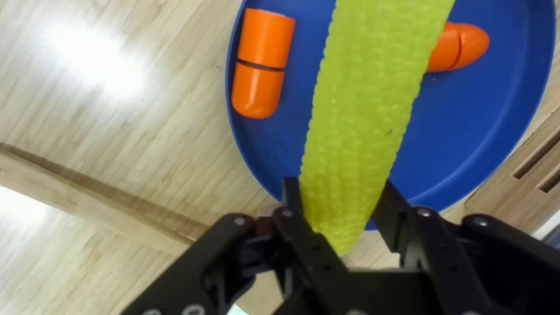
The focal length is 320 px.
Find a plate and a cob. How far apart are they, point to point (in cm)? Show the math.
Plate: at (472, 126), depth ≈ 28.7 cm
Cob: at (372, 96), depth ≈ 12.3 cm
Gap in the image plane ≈ 13.6 cm
Depth gap = 28.7 − 12.3 = 16.4 cm
Total distance = √(gap in the image plane² + depth gap²) = √(13.6² + 16.4²) = 21.3 cm
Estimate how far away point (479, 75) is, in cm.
26.8
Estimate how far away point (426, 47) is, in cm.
11.8
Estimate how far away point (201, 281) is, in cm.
8.8
